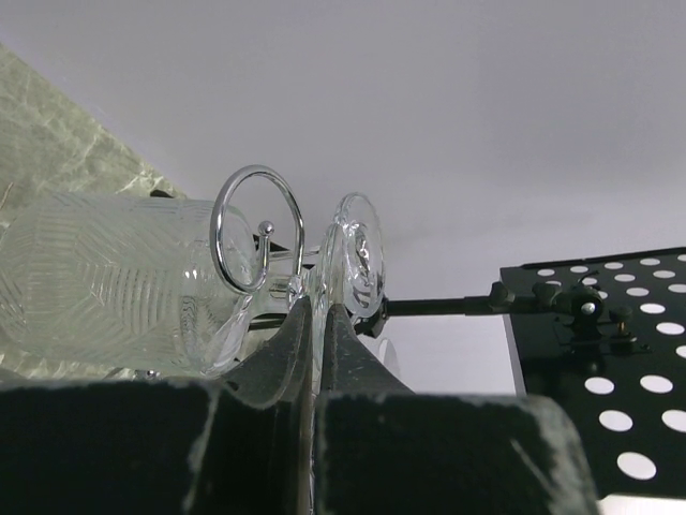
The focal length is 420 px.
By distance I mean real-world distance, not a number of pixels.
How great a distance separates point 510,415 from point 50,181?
500 mm

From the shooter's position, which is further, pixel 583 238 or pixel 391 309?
pixel 583 238

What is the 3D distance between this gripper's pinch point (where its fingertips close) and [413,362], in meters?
0.958

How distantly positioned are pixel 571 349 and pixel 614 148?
0.873 ft

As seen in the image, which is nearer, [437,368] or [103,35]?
[103,35]

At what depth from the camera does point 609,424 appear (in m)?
0.326

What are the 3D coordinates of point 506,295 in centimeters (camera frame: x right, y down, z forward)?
(16.5, 3.5, 41.8)

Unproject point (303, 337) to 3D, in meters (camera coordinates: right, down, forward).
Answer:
(-0.010, 0.020, 0.107)

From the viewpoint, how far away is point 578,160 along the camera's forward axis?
0.536m

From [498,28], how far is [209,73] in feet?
0.921

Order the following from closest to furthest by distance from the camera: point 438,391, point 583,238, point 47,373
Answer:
point 47,373, point 583,238, point 438,391

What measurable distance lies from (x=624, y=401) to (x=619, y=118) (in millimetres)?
313

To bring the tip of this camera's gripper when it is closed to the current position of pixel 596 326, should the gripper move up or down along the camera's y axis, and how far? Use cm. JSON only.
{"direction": "down", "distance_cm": 5.1}

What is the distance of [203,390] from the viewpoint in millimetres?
36

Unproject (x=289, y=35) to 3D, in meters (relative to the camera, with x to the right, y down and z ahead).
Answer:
(-0.047, -0.205, 0.382)

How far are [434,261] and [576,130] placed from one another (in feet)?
1.266

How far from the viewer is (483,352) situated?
1.017 meters

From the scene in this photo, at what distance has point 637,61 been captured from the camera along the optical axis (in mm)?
401

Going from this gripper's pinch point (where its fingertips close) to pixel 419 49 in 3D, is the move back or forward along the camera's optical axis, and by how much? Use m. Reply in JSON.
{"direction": "forward", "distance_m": 0.246}

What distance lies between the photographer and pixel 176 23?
0.372 metres

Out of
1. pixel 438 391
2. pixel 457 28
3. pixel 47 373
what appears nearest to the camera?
pixel 457 28

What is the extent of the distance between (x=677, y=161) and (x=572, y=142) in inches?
5.78

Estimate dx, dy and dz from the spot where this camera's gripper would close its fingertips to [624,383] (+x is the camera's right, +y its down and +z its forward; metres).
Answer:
(0.253, 0.090, 0.213)

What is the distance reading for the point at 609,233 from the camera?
0.692 m

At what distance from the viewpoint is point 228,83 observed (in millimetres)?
436

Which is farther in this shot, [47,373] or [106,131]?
[106,131]

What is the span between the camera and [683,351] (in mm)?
382
